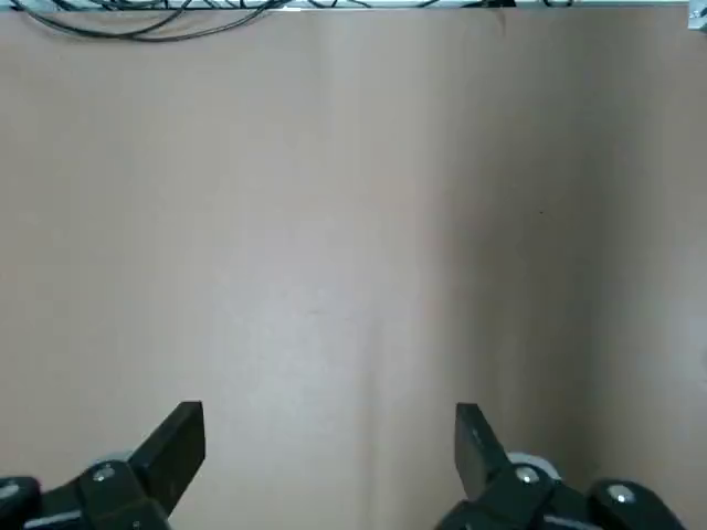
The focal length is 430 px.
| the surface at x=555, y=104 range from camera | 0.631 m. |
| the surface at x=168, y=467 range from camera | 0.115 m. |
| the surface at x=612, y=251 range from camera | 0.635 m. |
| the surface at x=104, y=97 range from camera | 0.662 m. |
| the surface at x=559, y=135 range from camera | 0.632 m. |
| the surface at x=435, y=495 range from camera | 0.660 m. |
